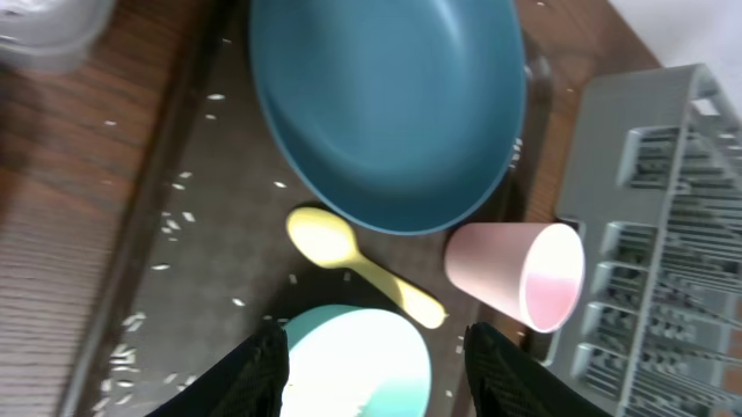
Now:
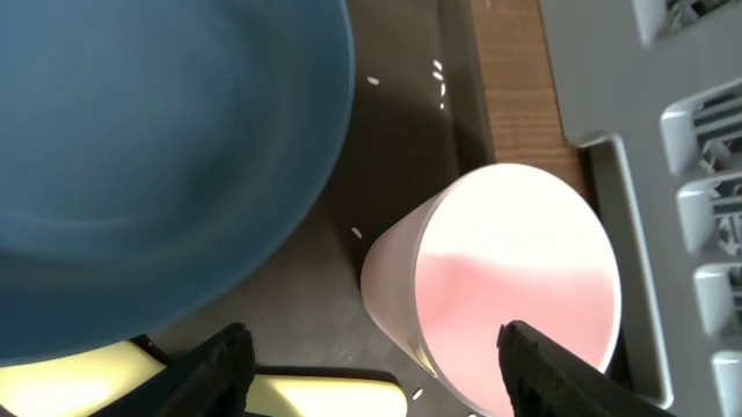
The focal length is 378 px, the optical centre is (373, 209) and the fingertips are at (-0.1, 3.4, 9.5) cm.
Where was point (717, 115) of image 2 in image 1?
[633, 234]
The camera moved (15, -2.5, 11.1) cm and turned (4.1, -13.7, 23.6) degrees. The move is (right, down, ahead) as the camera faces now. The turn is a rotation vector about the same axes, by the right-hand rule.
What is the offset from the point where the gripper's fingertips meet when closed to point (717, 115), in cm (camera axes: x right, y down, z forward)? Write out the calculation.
Same point in image 1: (633, 234)
Lens distortion: small
With the camera's turn undone = (633, 234) rotated by (-4.1, 13.7, -23.6) degrees = (783, 117)
Parallax in x = 783 − 717 = 66 px
Pixels from centre = 783 − 373 = 410 px
Depth = (focal length × move right − pixels from centre × move ahead) / parallax = (378 × 15 − 410 × 11.1) / 66 = (5670 − 4551) / 66 = 1119 / 66 = 17.0 cm
Right of the camera = (x − centre x) × depth / focal length = (717 − 373) × 17.0 / 378 = 15.5 cm
Down from the camera = (y − centre y) × depth / focal length = (115 − 209) × 17.0 / 378 = -4.2 cm
From the fingertips = (right, down, depth) − fingertips = (15.5, -4.2, 17.0) − (-0.1, 3.4, 9.5) = (15.6, -7.6, 7.5) cm
Would closing now pinch that exact spot? no
